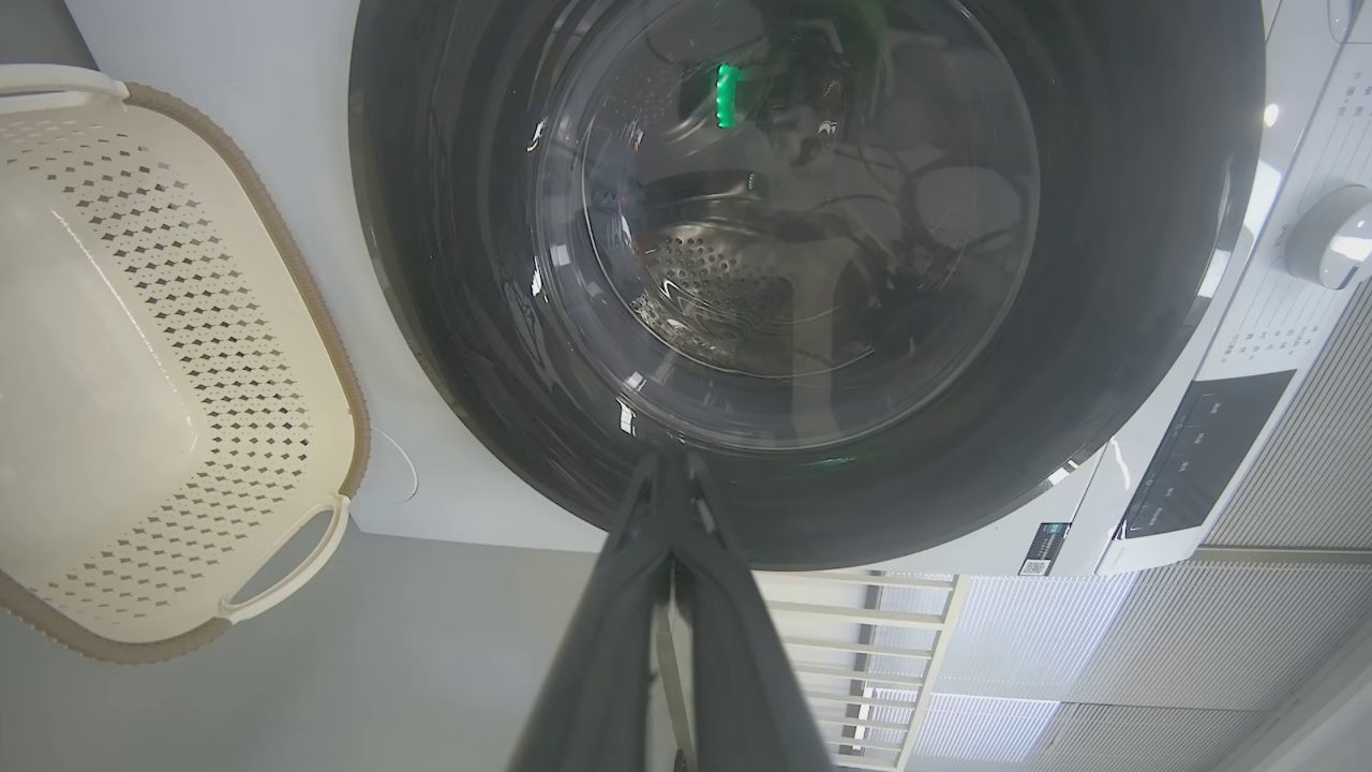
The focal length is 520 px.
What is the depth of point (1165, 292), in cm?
24.6
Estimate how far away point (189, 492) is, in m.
0.382
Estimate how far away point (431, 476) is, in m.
0.471
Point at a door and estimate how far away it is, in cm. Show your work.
Location: (1126, 269)
Endpoints: (386, 285), (1198, 285)
Size in pixels = 1198 − 386 = 812 px
Real size ≈ 44.0 cm
Depth = focal length × real size / size in pixels = 520 × 44.0 / 812 = 28.2 cm
